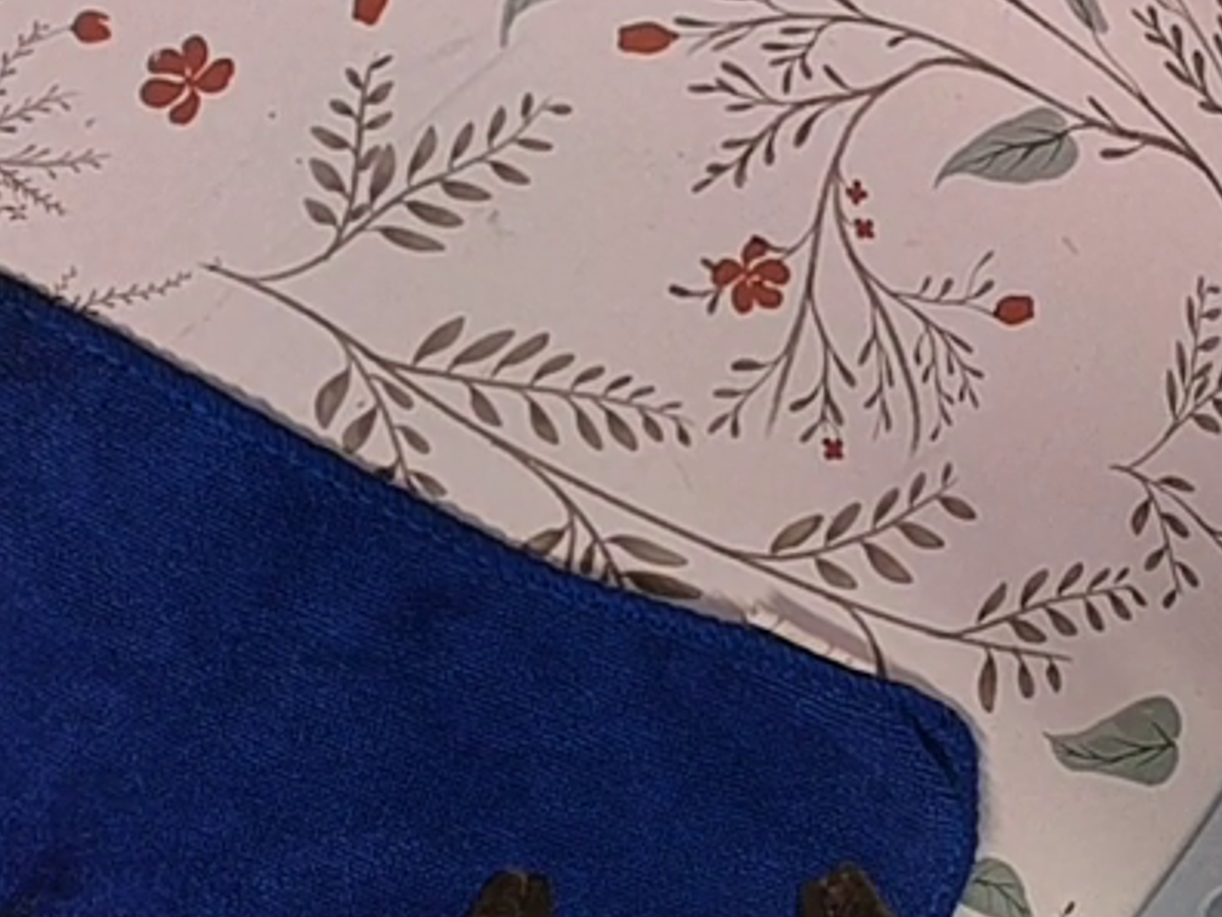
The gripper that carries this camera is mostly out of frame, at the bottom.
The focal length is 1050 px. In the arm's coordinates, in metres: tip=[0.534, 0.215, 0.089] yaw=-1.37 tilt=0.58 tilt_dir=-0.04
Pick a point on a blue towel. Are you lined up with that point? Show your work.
Blue towel: pixel (109, 736)
Spot straight below the gripper: (600, 742)
Offset right in the picture ≈ -0.085 m
Offset up in the picture ≈ 0.000 m
Picture right, in the arm's axes = (cos(yaw), sin(yaw)) = (cos(-1.37), sin(-1.37)) = (0.199, -0.980)
Picture up, in the arm's axes = (-sin(yaw), cos(yaw)) = (0.980, 0.199)
Move = offset right · picture right + offset up · picture up = -0.085 · (0.199, -0.980) + 0.000 · (0.980, 0.199) = (-0.017, 0.083) m
New position = tip + move = (0.534, 0.215) + (-0.017, 0.083) = (0.517, 0.298) m
Distance to move = √((-0.017)² + 0.083²) = 0.085 m
Lined up (within 0.02 m)? 0.085 ≥ 0.02, so no
